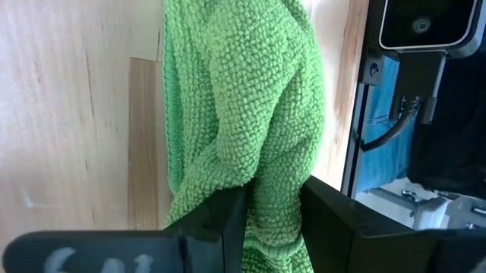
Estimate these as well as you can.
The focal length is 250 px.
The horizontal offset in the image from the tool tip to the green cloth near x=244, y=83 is 0.4 inches to the left.
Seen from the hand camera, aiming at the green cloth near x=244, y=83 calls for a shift up.
